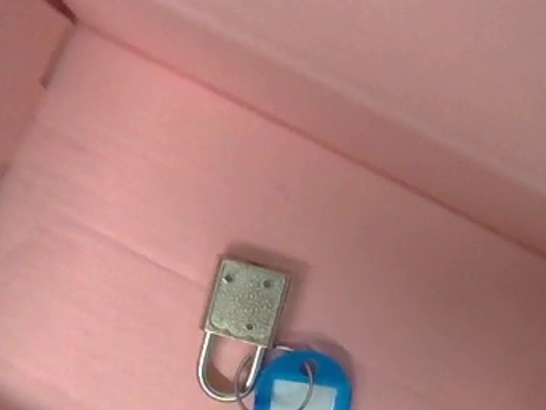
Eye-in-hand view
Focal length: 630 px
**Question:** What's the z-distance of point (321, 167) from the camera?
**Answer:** 5.7 in

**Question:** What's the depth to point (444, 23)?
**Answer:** 3.7 in

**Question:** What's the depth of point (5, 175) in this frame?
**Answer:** 6.0 in

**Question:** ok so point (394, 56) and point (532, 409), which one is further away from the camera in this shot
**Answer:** point (532, 409)

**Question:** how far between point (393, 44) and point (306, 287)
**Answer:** 2.6 in

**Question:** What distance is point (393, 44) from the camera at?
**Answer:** 3.9 in

